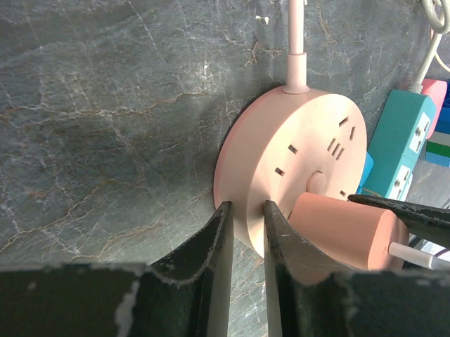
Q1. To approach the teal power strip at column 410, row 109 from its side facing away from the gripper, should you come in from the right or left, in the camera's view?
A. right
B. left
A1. A. right

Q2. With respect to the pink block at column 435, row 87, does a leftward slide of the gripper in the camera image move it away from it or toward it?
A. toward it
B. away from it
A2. B. away from it

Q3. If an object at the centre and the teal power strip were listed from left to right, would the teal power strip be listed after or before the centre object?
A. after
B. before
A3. A. after

